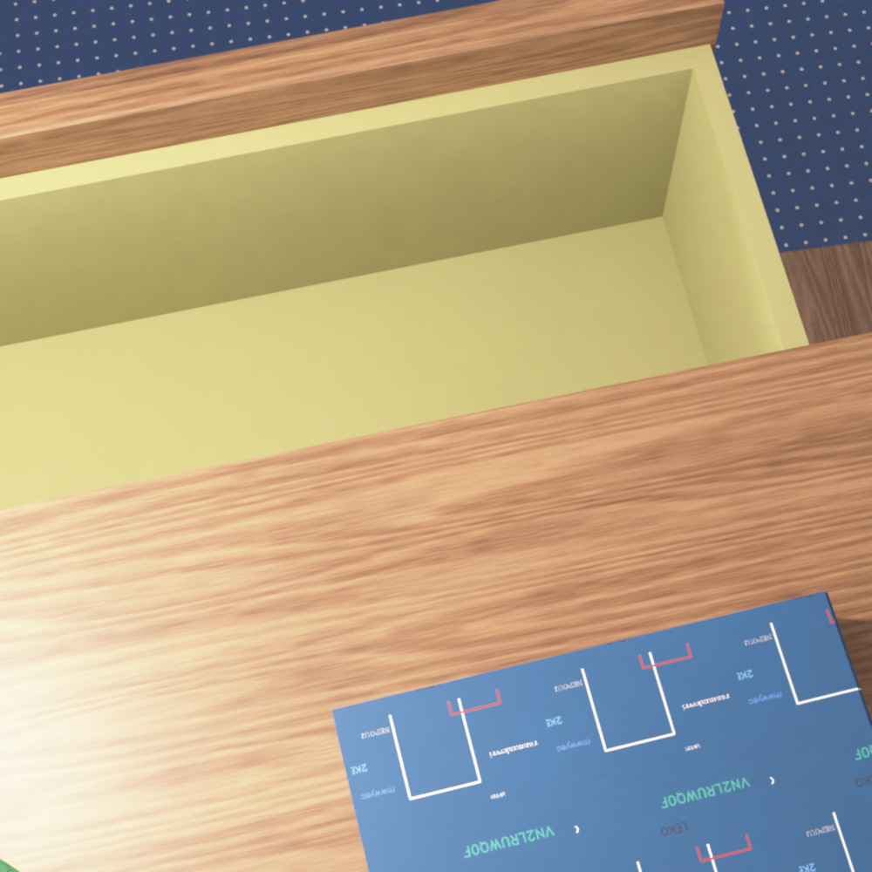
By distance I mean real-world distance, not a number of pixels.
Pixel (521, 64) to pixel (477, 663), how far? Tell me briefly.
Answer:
My estimate is 0.213m.
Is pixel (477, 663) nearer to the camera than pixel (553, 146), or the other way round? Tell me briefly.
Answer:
Pixel (477, 663), by the look of it.
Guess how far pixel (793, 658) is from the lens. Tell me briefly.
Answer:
The depth is 0.490m.
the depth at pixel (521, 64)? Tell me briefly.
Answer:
Approximately 0.623m.
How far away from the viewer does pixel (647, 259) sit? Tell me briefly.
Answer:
Somewhere near 0.715m.
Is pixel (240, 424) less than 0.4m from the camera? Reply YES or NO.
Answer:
NO
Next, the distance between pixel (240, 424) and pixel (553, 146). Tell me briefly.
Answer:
It comes to 0.149m.
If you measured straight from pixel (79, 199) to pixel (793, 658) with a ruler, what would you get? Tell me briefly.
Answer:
~0.281m
